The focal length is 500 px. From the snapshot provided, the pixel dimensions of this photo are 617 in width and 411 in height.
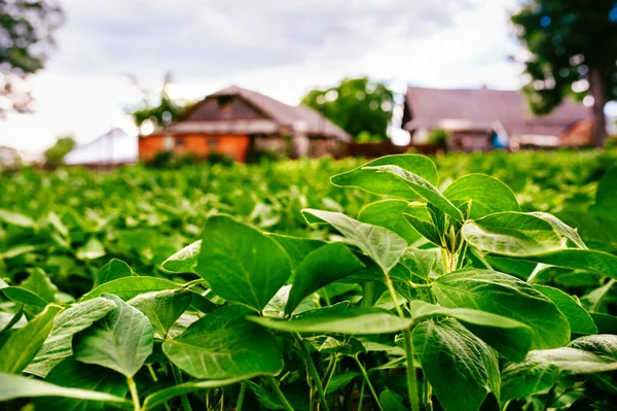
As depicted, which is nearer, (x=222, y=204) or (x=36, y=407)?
(x=36, y=407)

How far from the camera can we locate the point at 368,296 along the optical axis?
20.7 inches

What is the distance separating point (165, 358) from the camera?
52 centimetres

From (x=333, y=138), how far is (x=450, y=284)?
153 feet

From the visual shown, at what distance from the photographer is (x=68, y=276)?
1.30 m

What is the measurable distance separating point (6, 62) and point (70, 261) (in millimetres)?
36987

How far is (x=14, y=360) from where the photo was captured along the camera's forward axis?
39 centimetres

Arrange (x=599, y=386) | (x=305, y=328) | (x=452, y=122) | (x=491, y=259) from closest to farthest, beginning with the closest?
(x=305, y=328)
(x=599, y=386)
(x=491, y=259)
(x=452, y=122)

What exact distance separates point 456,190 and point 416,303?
22 cm

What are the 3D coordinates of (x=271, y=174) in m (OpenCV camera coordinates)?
(-0.35, -0.30, 4.86)

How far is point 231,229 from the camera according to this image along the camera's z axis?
385 mm

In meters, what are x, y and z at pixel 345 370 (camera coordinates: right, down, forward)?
(0.06, 0.26, 0.78)

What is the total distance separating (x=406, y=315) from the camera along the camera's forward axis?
55 cm

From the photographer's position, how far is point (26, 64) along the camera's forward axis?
106ft

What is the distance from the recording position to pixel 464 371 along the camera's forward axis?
0.43m

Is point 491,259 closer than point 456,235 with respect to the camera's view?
No

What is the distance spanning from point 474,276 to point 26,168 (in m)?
5.72

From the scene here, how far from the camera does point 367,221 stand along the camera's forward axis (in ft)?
2.04

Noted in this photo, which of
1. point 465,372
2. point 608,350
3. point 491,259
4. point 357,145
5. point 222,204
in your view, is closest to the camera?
point 465,372

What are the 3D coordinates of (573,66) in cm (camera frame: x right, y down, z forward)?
(1749, -917, 3328)

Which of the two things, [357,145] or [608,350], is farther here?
[357,145]

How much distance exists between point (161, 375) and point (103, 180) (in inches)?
168

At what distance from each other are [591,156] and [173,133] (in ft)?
116
